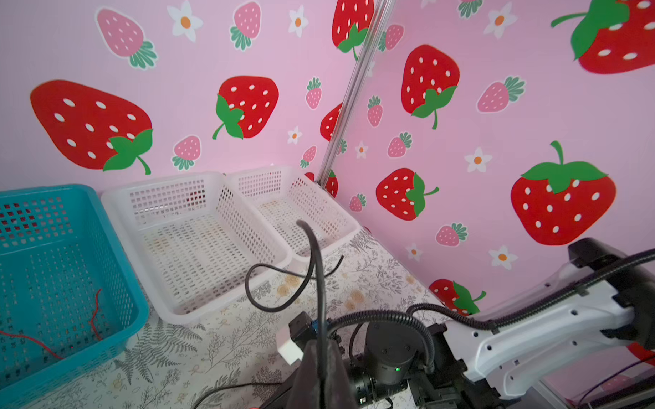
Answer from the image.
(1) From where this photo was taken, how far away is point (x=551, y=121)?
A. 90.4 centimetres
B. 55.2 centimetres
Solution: B
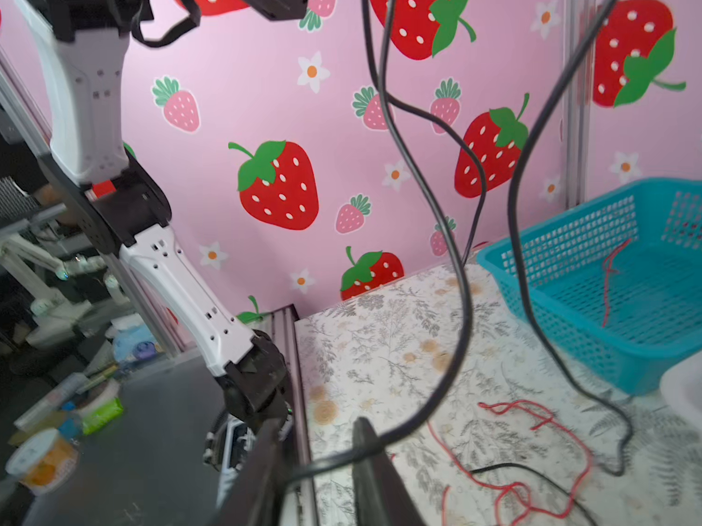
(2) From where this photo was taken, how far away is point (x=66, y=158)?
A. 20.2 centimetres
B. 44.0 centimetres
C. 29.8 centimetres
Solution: C
